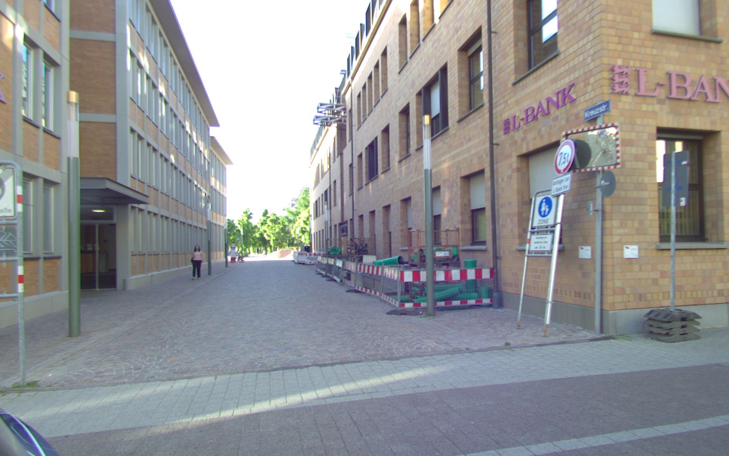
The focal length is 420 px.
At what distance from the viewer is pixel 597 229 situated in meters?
7.27

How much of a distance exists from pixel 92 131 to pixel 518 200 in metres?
16.5

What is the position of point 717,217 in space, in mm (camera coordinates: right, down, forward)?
(6665, -193, 7849)

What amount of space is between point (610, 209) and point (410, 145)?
10539 millimetres

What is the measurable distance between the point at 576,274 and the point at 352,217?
21916 mm

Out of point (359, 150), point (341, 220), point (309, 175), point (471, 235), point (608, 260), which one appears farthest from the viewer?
point (309, 175)

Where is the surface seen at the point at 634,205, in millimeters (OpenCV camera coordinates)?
(4644, -377, 7189)

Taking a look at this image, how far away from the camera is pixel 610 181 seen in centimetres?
669

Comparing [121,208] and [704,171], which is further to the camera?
[121,208]

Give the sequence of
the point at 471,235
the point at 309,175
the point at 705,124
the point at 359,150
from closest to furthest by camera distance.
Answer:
the point at 705,124
the point at 471,235
the point at 359,150
the point at 309,175

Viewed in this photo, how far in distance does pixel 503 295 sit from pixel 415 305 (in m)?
2.24

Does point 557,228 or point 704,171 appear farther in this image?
point 704,171

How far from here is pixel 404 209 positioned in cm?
1846

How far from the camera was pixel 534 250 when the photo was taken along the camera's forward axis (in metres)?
7.71

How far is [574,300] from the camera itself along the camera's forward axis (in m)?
7.88

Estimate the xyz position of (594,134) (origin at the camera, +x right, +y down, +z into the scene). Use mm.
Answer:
(3833, -1508, 6981)

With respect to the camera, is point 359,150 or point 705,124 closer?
point 705,124

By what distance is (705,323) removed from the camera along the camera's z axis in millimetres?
6641

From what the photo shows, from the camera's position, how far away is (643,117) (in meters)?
7.19

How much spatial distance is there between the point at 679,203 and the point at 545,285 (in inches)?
110

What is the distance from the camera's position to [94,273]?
67.6 ft

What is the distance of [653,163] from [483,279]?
4.30 meters

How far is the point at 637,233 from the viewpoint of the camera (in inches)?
282
